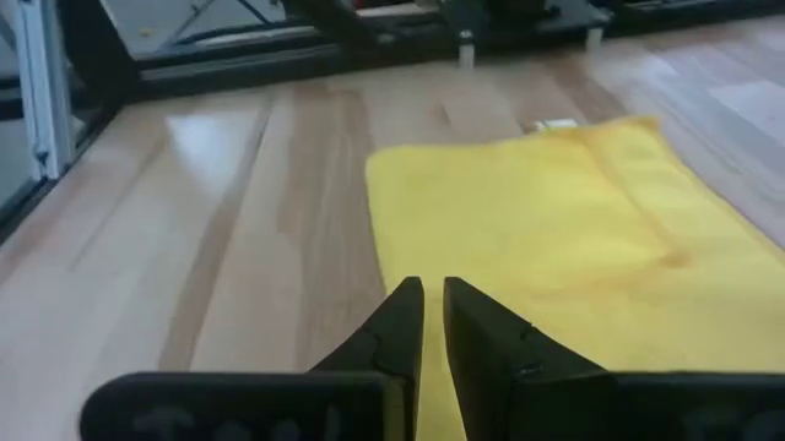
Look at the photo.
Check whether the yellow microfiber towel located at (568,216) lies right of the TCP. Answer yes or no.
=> Yes
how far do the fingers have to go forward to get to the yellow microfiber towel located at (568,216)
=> 9.2 cm.
